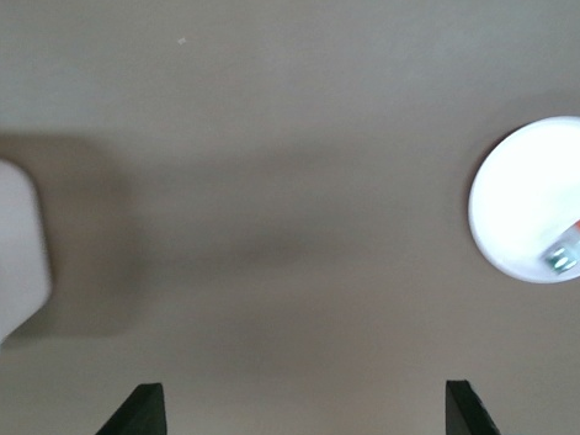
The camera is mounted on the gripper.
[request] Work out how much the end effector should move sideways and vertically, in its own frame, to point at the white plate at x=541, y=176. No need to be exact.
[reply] 24 centimeters right, then 6 centimeters up
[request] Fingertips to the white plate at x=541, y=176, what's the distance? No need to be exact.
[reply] about 45 centimeters
